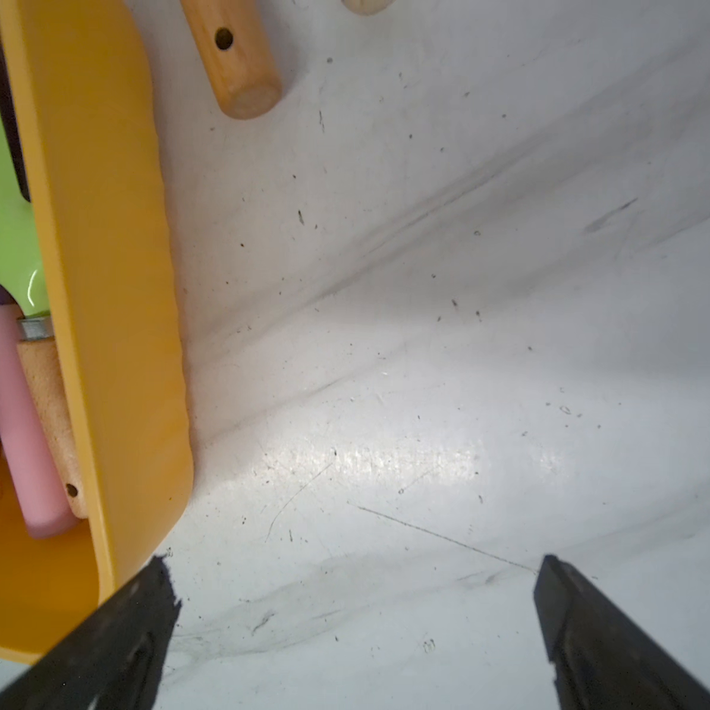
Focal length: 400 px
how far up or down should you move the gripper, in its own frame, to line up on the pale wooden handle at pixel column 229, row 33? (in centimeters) up 11.6
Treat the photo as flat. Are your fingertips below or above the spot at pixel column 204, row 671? above
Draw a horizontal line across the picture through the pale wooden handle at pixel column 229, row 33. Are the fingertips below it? yes
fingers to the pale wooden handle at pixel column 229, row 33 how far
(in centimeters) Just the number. 15.2
